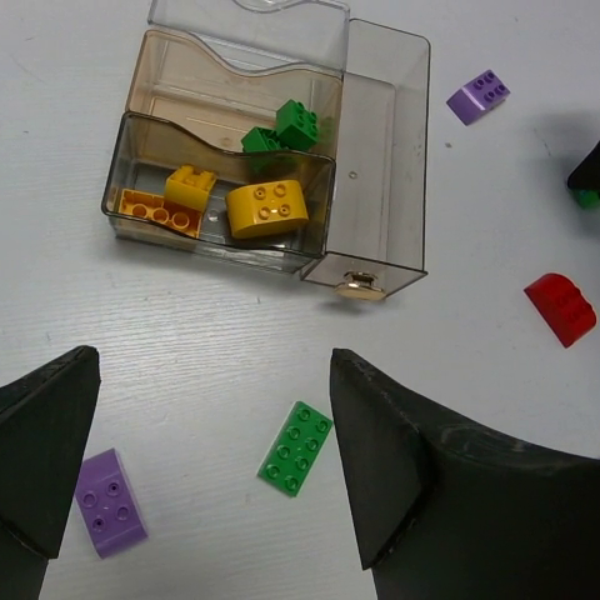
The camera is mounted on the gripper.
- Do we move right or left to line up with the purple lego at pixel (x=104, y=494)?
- Left.
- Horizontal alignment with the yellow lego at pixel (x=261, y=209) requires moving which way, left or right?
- Right.
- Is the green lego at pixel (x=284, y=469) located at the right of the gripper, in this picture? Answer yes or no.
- Yes.
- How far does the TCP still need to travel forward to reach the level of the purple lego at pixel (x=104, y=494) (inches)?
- 0.8 inches.
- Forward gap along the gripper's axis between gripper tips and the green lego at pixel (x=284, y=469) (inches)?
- 2.1 inches.
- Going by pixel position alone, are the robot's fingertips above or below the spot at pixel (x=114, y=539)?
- Above.
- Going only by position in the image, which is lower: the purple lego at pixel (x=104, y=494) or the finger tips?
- The purple lego at pixel (x=104, y=494).
